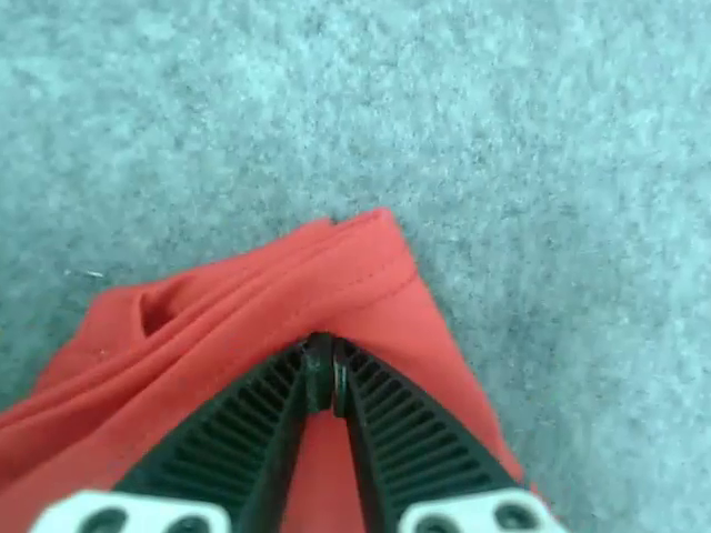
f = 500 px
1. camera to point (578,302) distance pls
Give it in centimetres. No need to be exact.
15 cm
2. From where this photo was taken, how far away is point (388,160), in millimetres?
138 mm
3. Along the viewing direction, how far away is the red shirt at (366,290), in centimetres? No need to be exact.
13 cm
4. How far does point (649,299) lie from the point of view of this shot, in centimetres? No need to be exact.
16 cm
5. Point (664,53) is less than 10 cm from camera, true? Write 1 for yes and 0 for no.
0
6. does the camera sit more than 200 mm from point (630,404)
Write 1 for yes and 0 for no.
0
